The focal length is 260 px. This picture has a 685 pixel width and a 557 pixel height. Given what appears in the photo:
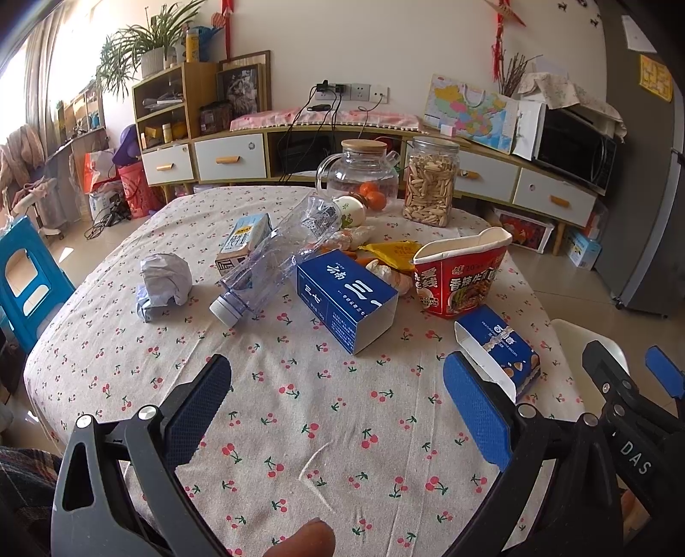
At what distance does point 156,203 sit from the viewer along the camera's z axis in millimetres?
1265

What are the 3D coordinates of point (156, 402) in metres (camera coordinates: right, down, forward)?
(-0.164, 0.108, 0.180)

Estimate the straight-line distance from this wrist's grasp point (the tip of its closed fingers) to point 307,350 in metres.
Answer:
0.12

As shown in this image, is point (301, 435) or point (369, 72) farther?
point (369, 72)

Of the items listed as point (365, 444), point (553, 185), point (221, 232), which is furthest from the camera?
point (553, 185)

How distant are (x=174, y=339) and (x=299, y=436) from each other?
168 mm

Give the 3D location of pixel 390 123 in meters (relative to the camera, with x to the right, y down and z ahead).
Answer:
(0.196, -0.596, 0.838)

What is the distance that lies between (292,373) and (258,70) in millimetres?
1340

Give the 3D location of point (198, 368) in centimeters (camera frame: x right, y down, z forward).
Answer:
(-13.0, 8.0, 21.4)

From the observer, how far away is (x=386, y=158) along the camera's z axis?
43.5cm

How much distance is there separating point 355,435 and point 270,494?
7.9cm

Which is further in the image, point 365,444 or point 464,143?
point 464,143

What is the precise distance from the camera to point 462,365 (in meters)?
0.10

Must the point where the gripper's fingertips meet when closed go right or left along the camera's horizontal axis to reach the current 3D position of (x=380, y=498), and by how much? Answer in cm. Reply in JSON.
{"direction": "right", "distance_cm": 3.0}

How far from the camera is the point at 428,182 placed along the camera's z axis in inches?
15.86

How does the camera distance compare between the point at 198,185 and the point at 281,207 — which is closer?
the point at 281,207

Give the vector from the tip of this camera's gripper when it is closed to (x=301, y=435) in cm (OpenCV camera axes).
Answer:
(-2.7, 8.1, 4.6)

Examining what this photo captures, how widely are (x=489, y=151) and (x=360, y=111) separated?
53.6cm

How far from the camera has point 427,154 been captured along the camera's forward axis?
1.246 ft

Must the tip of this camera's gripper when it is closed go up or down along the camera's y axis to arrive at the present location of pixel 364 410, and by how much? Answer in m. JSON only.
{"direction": "down", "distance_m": 0.067}

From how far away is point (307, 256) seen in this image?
0.30 m

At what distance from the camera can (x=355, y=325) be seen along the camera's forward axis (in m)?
0.22

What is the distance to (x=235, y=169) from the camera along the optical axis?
1010 millimetres

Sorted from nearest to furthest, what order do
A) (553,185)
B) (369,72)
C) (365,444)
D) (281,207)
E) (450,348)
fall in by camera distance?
1. (365,444)
2. (450,348)
3. (281,207)
4. (553,185)
5. (369,72)

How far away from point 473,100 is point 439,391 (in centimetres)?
119.4

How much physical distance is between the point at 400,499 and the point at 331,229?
267 millimetres

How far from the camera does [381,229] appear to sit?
1.374 feet
